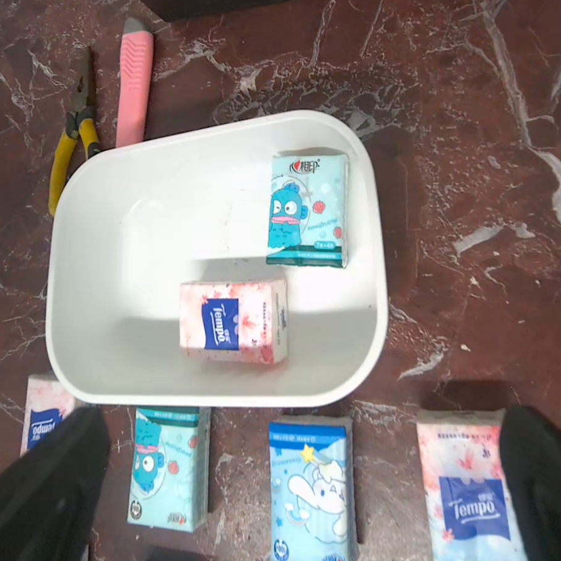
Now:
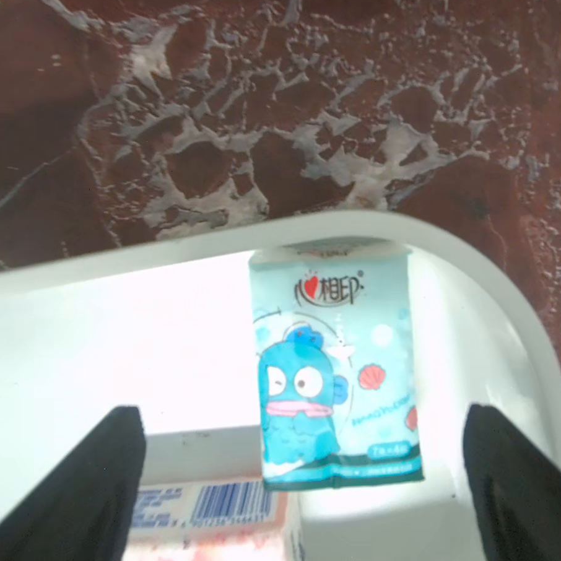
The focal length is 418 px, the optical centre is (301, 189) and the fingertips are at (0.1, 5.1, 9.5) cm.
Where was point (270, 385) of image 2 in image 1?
[274, 208]
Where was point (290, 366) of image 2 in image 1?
[283, 200]
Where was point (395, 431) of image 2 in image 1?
[328, 235]
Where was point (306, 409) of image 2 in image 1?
[288, 220]
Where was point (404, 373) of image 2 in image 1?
[335, 208]
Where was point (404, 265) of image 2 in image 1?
[340, 160]
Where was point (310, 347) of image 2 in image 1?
[293, 191]
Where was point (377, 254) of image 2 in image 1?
[327, 153]
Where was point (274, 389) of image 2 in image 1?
[275, 210]
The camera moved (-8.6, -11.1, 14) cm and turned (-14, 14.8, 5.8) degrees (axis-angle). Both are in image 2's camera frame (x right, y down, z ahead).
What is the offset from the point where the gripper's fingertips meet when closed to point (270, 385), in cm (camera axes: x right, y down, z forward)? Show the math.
In image 1: (274, 208)
Lens distortion: small
Corrected for the turn = (274, 208) rotated by (14, -14.8, -5.8) degrees = (156, 111)
Parallax in y = 111 − 385 = -274 px
Pixels from centre = 111 − 189 = -78 px
Depth = (focal length × move down − pixels from centre × move ahead) / parallax = (418 × (-11.1) − (-78) × 14) / (-274) = (-4639.8 − (-1092)) / (-274) = -3547.8 / (-274) = 12.9 cm
Right of the camera ≈ -1.0 cm
Down from the camera ≈ 5.7 cm
Offset = (right, down, depth) − fingertips = (-1.0, 5.7, 12.9) − (0.1, 5.1, 9.5) = (-1.1, 0.6, 3.4) cm
If I closed now, would that point be between the fingertips? no
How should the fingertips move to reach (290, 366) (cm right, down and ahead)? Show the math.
In image 1: (283, 200)
Lens distortion: small
Corrected for the turn = (283, 200) rotated by (14, -14.8, -5.8) degrees = (165, 102)
Parallax in y = 102 − 366 = -264 px
Pixels from centre = 102 − 189 = -87 px
Depth = (focal length × move down − pixels from centre × move ahead) / parallax = (418 × (-11.1) − (-87) × 14) / (-264) = (-4639.8 − (-1218)) / (-264) = -3421.8 / (-264) = 13.0 cm
Right of the camera ≈ -0.4 cm
Down from the camera ≈ 5.1 cm
Offset = (right, down, depth) − fingertips = (-0.4, 5.1, 13.0) − (0.1, 5.1, 9.5) = (-0.5, 0.0, 3.5) cm
If I closed now, would that point be between the fingertips? no
